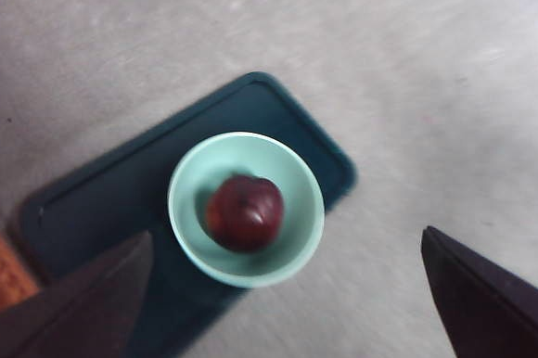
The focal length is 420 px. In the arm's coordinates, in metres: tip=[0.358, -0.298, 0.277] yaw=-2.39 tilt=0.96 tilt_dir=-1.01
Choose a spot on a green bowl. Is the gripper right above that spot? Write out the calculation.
Green bowl: at (224, 155)
Going straight down, the gripper lands at: (206, 348)
Error right in the picture ≈ -0.003 m
Error up in the picture ≈ 0.145 m
Picture right, in the arm's axes = (cos(yaw), sin(yaw)) = (cos(-2.39), sin(-2.39)) = (-0.731, -0.683)
Picture up, in the arm's axes = (-sin(yaw), cos(yaw)) = (0.683, -0.731)
Move = error right × picture right + error up × picture up = -0.003 × (-0.731, -0.683) + 0.145 × (0.683, -0.731) = (0.101, -0.104) m
Target = tip + move = (0.358, -0.298) + (0.101, -0.104) = (0.459, -0.402) m
Length of the move = √(0.101² + (-0.104)²) = 0.145 m
Lined up (within 0.02 m)? 0.145 ≥ 0.02, so no
